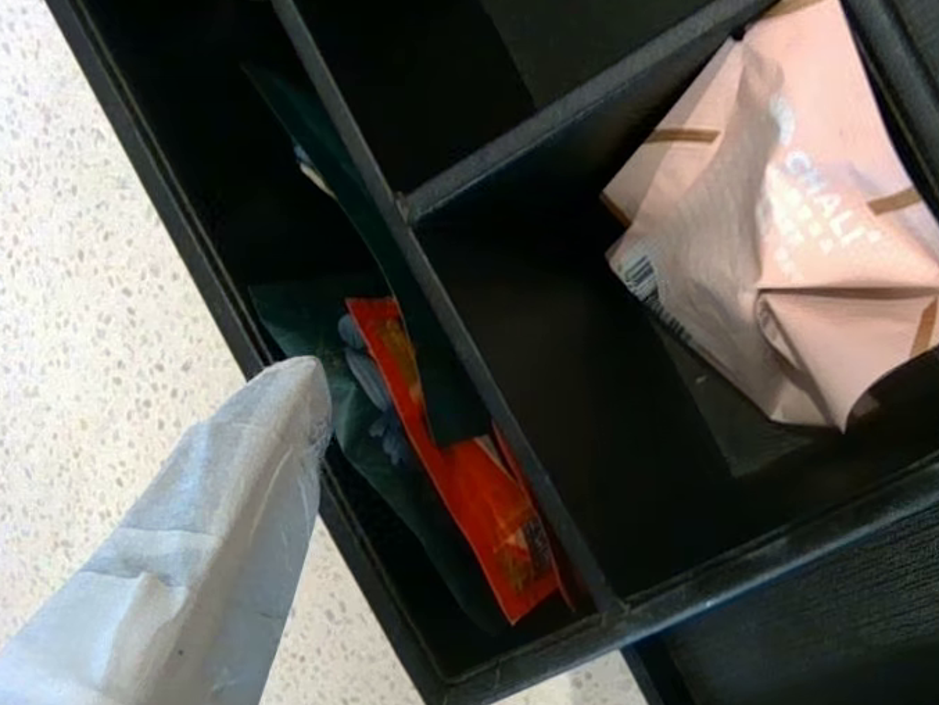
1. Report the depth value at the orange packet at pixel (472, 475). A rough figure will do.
161 millimeters
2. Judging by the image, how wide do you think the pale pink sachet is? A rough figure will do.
59 millimeters
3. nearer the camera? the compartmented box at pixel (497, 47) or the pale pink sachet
the pale pink sachet
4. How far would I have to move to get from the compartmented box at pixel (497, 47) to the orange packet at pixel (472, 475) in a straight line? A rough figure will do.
107 millimeters
